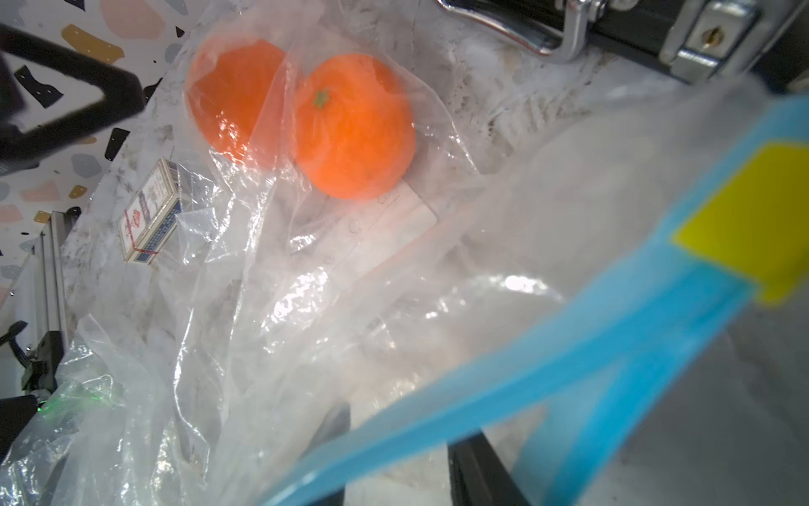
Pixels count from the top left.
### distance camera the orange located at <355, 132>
5.9 inches from the camera.

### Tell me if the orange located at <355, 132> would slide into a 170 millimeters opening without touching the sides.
yep

